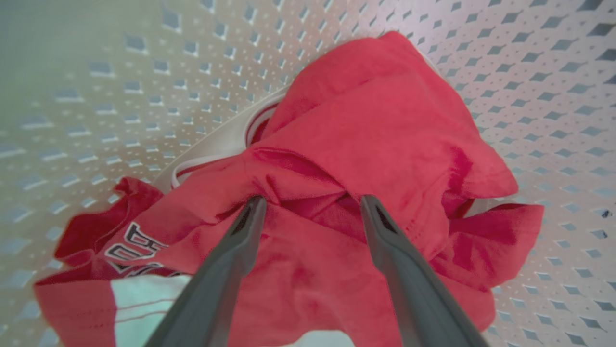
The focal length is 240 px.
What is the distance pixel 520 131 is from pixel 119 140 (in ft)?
0.75

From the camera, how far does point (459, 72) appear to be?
153mm

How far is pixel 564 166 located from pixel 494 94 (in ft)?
0.19

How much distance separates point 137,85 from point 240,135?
0.07 m

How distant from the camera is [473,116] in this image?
164 millimetres

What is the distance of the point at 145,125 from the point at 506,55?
19.8 centimetres

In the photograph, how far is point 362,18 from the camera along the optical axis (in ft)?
0.45

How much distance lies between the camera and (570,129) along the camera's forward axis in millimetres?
121

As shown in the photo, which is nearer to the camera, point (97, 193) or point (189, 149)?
point (97, 193)

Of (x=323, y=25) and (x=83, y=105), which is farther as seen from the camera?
(x=323, y=25)

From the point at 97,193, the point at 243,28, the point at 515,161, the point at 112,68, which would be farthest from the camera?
the point at 515,161

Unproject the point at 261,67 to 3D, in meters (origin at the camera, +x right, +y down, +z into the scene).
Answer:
(-0.027, -0.067, 0.135)

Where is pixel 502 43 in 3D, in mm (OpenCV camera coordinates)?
(107, -77, 124)

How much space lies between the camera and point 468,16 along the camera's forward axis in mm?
126

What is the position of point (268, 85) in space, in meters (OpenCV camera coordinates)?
(-0.027, -0.064, 0.154)

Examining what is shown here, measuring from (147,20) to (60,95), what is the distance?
0.04m

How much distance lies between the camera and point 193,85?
11.5 cm

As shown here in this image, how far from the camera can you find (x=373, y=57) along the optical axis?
0.431ft

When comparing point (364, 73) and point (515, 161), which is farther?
point (515, 161)

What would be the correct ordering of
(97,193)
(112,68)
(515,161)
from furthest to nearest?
(515,161) → (97,193) → (112,68)

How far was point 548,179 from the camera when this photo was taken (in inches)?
5.58

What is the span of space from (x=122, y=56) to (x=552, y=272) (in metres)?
0.24

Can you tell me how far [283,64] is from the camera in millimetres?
143
